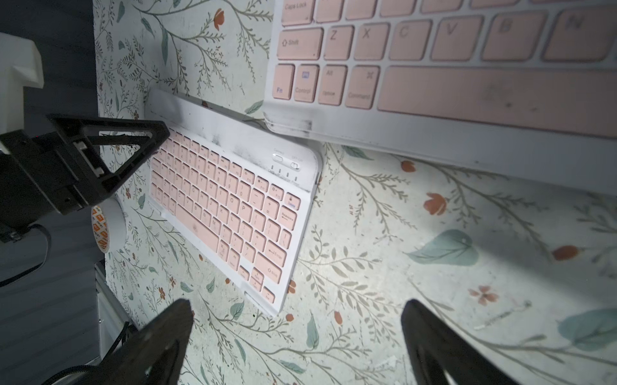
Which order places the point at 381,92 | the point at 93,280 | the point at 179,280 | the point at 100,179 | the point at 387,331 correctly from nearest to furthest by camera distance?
1. the point at 381,92
2. the point at 387,331
3. the point at 100,179
4. the point at 179,280
5. the point at 93,280

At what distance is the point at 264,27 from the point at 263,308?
0.227 meters

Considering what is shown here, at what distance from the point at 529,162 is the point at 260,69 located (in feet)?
0.568

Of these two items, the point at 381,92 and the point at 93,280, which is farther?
the point at 93,280

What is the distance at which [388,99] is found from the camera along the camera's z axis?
0.342 feet

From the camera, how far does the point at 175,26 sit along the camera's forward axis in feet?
0.769

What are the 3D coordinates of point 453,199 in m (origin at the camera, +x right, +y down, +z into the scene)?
(0.084, 0.005, 0.116)

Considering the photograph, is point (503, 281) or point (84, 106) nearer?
point (503, 281)

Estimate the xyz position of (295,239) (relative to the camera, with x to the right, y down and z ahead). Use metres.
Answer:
(-0.003, 0.038, 0.174)

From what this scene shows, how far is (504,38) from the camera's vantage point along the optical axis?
81 mm

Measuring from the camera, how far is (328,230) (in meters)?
0.159

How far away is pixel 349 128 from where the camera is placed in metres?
0.115

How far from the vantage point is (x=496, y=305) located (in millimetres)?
111

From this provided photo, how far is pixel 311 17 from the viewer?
0.391ft

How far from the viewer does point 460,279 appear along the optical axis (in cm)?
11.8

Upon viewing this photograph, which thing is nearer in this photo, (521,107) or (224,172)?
(521,107)

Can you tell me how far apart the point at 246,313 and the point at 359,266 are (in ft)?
0.450

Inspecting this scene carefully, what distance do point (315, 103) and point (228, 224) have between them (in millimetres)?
144

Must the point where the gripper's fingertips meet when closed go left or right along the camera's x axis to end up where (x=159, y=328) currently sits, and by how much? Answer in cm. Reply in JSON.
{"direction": "left", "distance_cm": 4.9}

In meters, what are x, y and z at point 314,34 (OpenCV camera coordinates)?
(0.009, -0.079, 0.118)

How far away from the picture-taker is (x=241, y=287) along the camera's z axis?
21.6 cm

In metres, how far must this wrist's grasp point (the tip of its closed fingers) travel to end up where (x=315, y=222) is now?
0.076

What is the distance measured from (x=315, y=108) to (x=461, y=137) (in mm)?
71

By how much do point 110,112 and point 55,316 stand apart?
1.547ft

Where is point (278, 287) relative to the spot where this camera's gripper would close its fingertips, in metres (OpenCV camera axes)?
(-0.019, 0.029, 0.094)

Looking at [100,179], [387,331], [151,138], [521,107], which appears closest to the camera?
[521,107]

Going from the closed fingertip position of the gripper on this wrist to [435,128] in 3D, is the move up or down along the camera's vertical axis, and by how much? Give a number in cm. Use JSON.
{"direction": "up", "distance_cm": 7.6}
